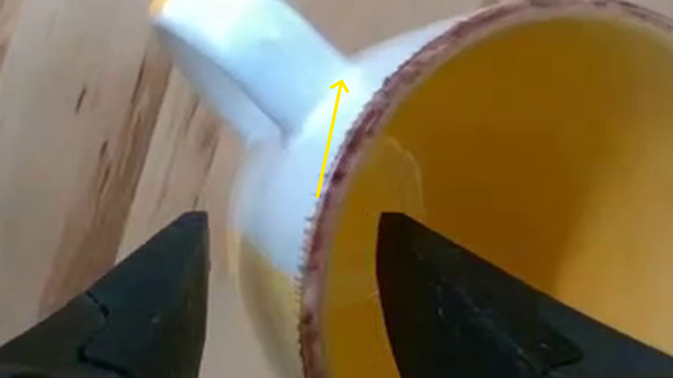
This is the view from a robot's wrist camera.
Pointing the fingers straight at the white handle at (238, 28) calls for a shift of 11 mm left and 36 mm up.
